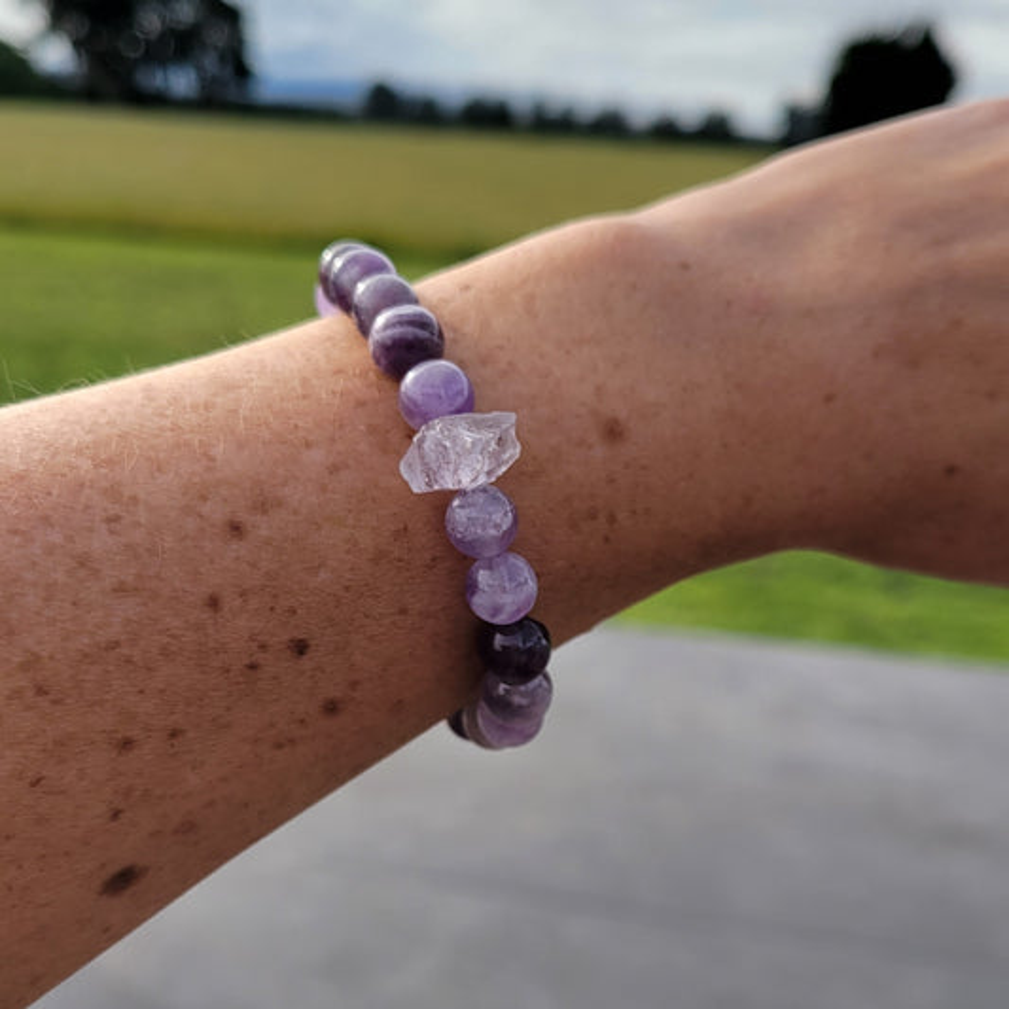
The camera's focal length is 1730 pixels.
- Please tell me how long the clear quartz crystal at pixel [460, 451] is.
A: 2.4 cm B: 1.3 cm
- B
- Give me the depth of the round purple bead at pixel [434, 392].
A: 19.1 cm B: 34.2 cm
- A
